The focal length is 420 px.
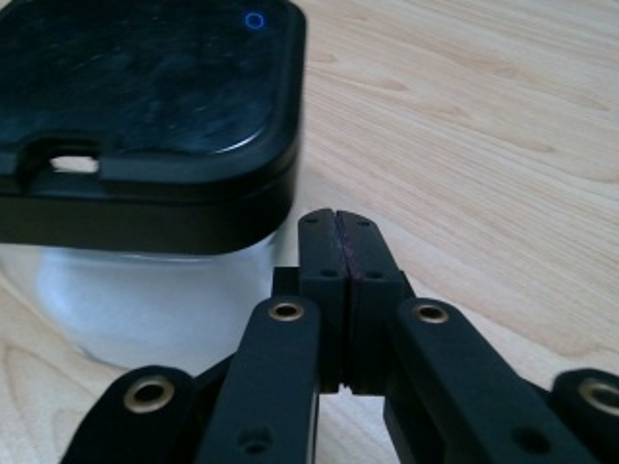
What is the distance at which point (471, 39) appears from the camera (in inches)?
11.15

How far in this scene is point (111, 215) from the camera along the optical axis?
0.230 feet

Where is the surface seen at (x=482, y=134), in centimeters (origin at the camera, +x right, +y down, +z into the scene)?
(8.8, -5.0, 21.6)

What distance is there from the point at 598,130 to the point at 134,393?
252mm

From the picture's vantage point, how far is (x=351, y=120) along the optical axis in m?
0.220

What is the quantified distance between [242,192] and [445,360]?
0.041m

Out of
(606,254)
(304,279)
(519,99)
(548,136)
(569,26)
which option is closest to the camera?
(304,279)

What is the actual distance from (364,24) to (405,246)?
196mm

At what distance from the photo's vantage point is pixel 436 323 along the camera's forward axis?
0.070 m

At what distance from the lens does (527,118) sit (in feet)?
0.744

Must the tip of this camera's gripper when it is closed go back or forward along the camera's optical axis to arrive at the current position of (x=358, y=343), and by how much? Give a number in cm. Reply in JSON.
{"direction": "back", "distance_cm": 3.3}

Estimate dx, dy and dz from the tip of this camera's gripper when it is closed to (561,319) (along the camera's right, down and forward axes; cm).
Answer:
(8.2, 2.4, 3.6)

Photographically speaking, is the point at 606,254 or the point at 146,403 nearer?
the point at 146,403

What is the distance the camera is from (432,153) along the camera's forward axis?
20.5 centimetres

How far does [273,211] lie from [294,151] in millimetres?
12

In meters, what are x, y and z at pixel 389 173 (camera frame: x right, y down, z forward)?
(0.037, -0.027, 0.194)

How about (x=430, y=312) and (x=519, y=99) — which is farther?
(x=519, y=99)

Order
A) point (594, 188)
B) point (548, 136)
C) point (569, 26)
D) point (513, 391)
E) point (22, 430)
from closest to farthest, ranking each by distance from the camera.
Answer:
1. point (513, 391)
2. point (22, 430)
3. point (594, 188)
4. point (548, 136)
5. point (569, 26)

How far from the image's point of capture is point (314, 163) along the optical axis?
19.7cm

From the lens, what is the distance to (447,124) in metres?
0.220

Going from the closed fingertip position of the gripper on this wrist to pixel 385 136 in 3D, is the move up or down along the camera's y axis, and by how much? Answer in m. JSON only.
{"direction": "up", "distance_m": 0.054}

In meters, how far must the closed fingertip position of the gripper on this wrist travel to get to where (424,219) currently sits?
0.078

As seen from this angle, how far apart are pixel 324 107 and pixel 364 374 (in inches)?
6.82

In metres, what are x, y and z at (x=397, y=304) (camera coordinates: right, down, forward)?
(0.016, 0.013, 0.078)

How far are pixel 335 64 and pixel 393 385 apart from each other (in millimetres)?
221

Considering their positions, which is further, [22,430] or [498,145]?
[498,145]

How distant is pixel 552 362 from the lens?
0.455 feet
